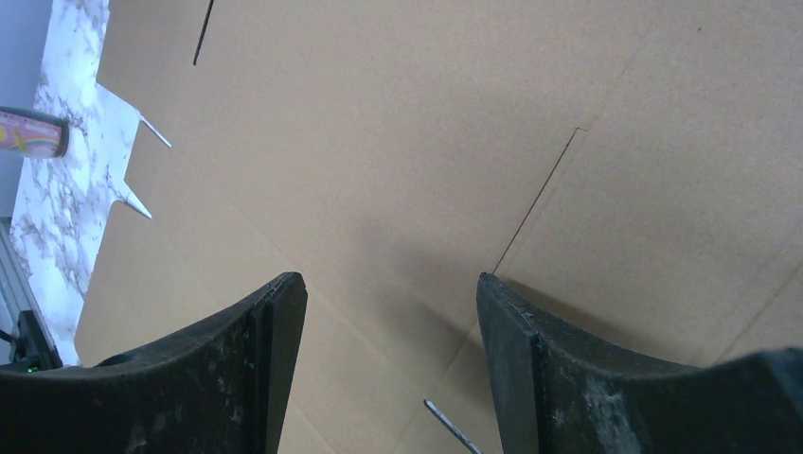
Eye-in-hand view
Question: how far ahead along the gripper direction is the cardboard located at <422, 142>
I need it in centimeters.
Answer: 6.0 cm

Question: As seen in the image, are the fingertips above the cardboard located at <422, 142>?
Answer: no

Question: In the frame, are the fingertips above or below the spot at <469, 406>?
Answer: above

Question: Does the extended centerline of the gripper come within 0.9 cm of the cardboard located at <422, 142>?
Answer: no

